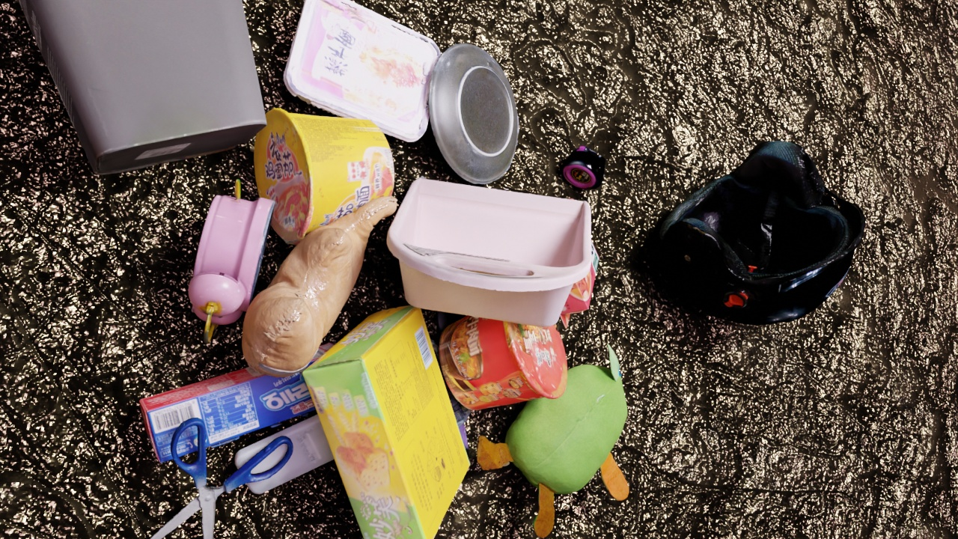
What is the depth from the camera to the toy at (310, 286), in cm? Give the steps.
Opposite edges: (381, 197), (271, 375)
Actual span across the view ≈ 21.4 cm
Span in the image = sqrt((381 - 271)^2 + (375 - 197)^2) = 209 px
Focal length ≈ 690 px
Distance from the camera = focal length * actual span / span in the image = 690 * 21.4 / 209 = 70.7 cm
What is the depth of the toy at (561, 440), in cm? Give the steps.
Opposite edges: (479, 465), (618, 360)
Actual span across the view ≈ 22.3 cm
Span in the image = sqrt((618 - 479)^2 + (465 - 360)^2) = 174 px
Distance from the camera = focal length * actual span / span in the image = 690 * 22.3 / 174 = 88.4 cm
